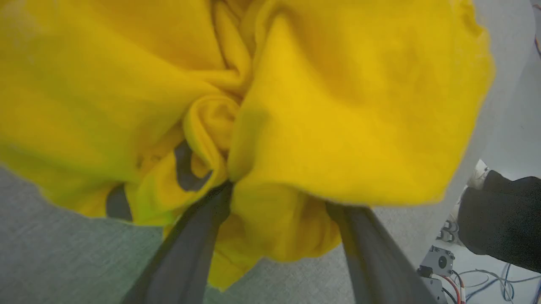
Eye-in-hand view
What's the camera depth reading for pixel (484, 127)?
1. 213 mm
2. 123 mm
1
